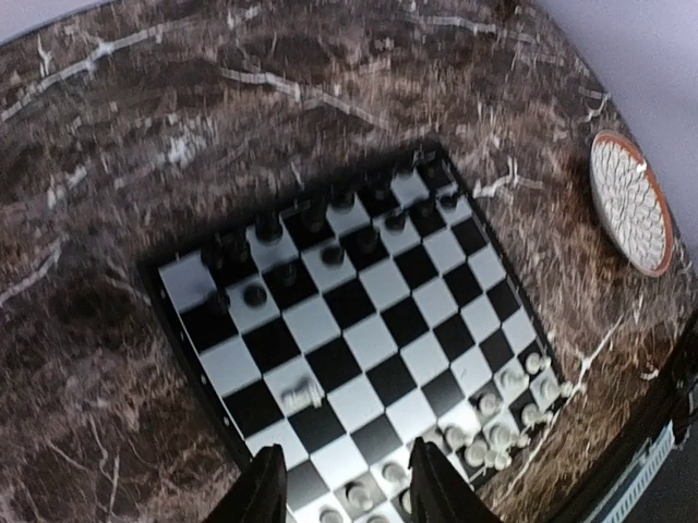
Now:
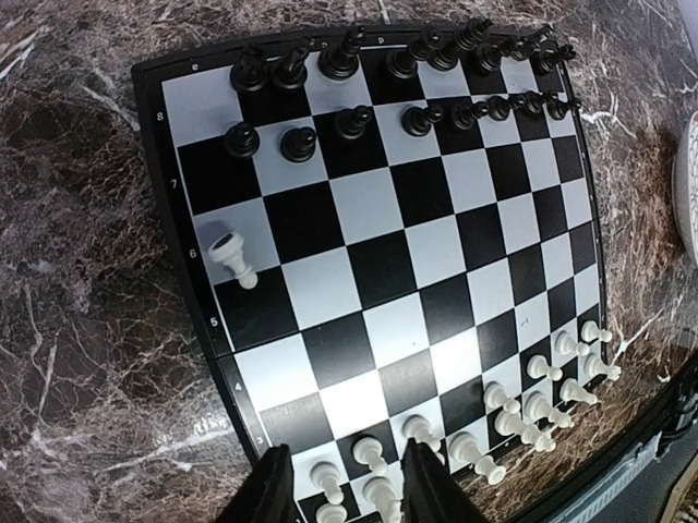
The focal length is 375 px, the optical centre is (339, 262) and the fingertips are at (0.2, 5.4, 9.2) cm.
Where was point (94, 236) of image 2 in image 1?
[134, 377]
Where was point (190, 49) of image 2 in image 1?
[171, 244]
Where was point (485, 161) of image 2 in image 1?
[394, 265]
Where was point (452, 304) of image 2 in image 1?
[393, 376]
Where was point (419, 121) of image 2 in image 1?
[334, 255]
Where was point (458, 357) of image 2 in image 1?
[412, 413]
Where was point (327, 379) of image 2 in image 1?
[313, 447]
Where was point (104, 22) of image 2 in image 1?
[106, 228]
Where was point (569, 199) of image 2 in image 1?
[479, 267]
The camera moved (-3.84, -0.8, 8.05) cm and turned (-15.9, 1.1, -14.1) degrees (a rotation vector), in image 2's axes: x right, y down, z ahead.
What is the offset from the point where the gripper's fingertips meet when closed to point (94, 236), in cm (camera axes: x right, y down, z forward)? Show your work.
Match in image 1: (134, 377)
Lens distortion: too large to triangulate
Depth ≈ 15.4 cm
Right of the camera ≈ -11.8 cm
Down from the camera ≈ -1.3 cm
From the fingertips = (right, down, depth) - fingertips = (-11.8, -1.3, 15.4) - (0.2, 5.4, 9.2) = (-12.0, -6.7, 6.2) cm
Would the fingertips close on that exact spot? no
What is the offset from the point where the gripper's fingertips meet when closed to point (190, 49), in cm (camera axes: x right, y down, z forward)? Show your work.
Match in image 1: (171, 244)
Lens distortion: too large to triangulate
Depth ≈ 15.9 cm
Right of the camera ≈ -7.6 cm
Down from the camera ≈ -10.8 cm
From the fingertips = (right, down, depth) - fingertips = (-7.6, -10.8, 15.9) - (0.2, 5.4, 9.2) = (-7.8, -16.2, 6.7) cm
Would the fingertips close on that exact spot? no
